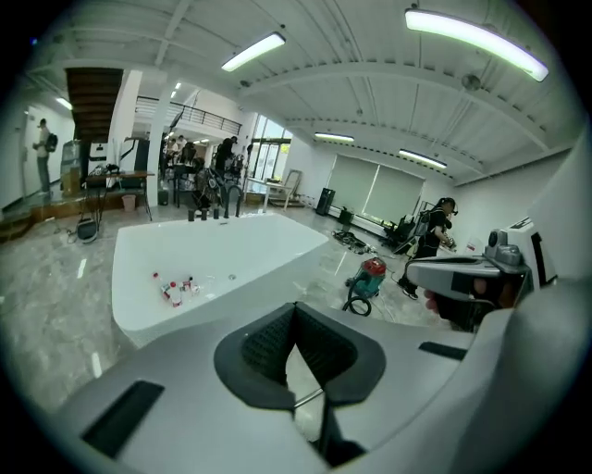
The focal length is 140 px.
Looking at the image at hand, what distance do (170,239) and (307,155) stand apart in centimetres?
581.2

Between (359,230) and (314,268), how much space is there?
4.006m

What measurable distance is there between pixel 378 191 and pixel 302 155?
11.016 ft

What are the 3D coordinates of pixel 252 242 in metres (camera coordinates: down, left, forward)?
(0.069, 0.405, 1.291)

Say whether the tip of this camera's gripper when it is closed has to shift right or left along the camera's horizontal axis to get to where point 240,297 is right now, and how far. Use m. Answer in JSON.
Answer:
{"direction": "left", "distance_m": 0.255}

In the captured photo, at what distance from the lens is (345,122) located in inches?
121.24

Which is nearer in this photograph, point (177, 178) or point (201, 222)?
point (201, 222)

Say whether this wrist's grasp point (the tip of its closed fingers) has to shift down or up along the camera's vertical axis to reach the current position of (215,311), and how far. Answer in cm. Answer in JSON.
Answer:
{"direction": "down", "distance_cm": 26.0}

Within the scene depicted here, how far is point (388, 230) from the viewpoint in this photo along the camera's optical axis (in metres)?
4.078

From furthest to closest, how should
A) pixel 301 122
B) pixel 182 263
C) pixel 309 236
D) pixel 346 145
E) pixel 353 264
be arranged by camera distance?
pixel 346 145 → pixel 301 122 → pixel 353 264 → pixel 309 236 → pixel 182 263

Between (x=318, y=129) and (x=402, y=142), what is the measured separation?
2522 mm

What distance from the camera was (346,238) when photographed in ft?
10.474

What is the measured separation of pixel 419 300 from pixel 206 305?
276.7 centimetres

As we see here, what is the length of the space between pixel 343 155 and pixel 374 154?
114.3 cm

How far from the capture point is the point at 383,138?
304.5cm

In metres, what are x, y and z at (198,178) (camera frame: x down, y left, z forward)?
(-1.094, 1.878, 2.279)

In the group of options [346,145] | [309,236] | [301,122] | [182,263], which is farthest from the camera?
[346,145]

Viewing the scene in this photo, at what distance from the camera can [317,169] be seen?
5.328 m

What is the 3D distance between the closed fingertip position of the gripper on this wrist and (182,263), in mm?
1111

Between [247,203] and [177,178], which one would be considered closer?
[177,178]

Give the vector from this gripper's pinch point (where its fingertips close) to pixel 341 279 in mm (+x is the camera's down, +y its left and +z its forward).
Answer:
(552, -619, 1698)

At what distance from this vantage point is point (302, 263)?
1021 millimetres

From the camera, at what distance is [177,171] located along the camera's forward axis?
2.301 metres

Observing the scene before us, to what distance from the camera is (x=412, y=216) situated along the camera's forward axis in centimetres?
366.1

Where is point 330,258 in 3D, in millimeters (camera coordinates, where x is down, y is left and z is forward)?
(400, -581, 2269)

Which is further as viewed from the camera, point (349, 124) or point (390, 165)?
point (390, 165)

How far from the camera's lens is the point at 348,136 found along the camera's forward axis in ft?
10.758
